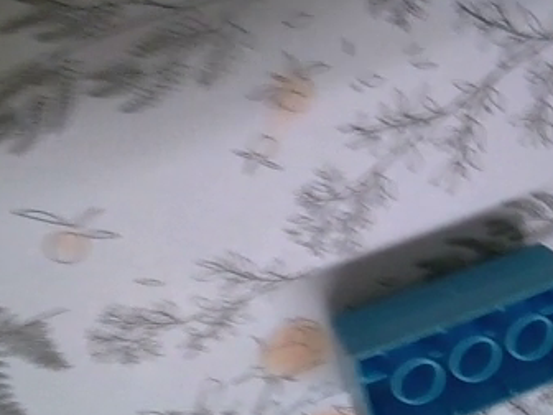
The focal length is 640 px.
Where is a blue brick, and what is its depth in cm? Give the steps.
Location: (455, 345)
Edges: (446, 277), (493, 404)
Size in the image = √((493 − 446)² + (404 − 277)²) = 135 px
Actual size ≈ 3.5 cm
Distance = focal length × actual size ÷ size in the image = 640 × 3.5 ÷ 135 = 16.6 cm
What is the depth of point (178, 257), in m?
0.159
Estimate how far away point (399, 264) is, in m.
0.175
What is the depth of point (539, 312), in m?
0.168
